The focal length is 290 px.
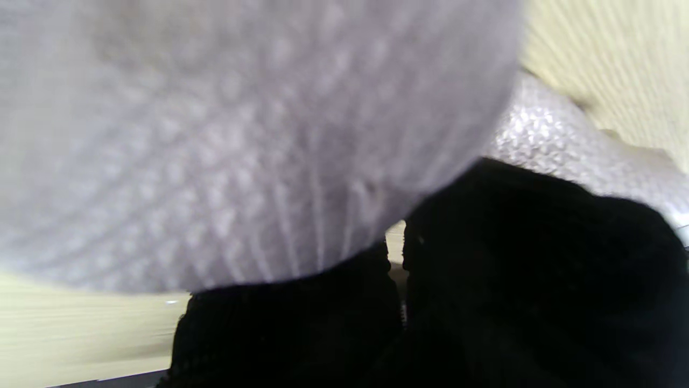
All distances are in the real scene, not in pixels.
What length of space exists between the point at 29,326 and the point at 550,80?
0.296 meters

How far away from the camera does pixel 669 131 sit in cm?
14.8

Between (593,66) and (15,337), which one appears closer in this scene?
(593,66)

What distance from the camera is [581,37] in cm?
8.3

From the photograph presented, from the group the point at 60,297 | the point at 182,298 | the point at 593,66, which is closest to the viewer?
the point at 593,66

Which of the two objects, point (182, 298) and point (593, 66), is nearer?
point (593, 66)

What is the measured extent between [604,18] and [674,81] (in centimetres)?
6.6

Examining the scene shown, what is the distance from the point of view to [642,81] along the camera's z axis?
0.356ft

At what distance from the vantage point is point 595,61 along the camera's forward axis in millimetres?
93

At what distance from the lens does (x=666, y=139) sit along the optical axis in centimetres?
15.6

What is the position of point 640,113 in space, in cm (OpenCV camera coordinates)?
(13.0, -3.5, 12.8)

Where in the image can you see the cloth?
(241, 134)

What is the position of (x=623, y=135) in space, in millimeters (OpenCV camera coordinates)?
(137, -28, 143)

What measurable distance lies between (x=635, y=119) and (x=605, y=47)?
0.068 m

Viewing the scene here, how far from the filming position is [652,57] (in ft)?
0.321

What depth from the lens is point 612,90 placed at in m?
0.109

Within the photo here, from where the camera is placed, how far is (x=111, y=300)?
16.9 cm

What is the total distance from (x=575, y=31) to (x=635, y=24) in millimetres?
21
